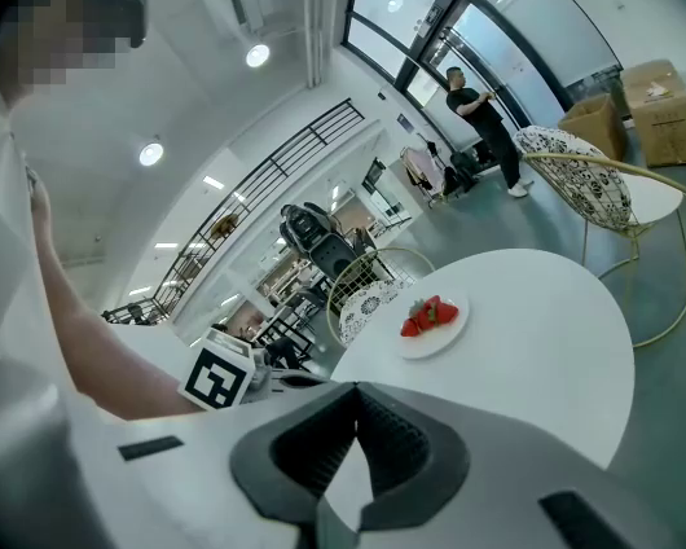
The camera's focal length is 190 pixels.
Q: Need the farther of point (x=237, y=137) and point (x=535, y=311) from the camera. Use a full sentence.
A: Of point (x=237, y=137) and point (x=535, y=311), the camera is farther from point (x=237, y=137).
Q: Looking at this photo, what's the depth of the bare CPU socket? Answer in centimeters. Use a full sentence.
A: This photo doesn't show any bare CPU socket.
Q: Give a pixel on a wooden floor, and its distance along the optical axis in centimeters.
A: The camera can't see the wooden floor from here.
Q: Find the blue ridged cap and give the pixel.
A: I can't find the blue ridged cap in this picture.
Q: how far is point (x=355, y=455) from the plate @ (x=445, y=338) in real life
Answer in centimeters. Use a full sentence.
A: In the real scene, the plate @ (x=445, y=338) and point (x=355, y=455) are separated by 20.5 centimeters, point to point.
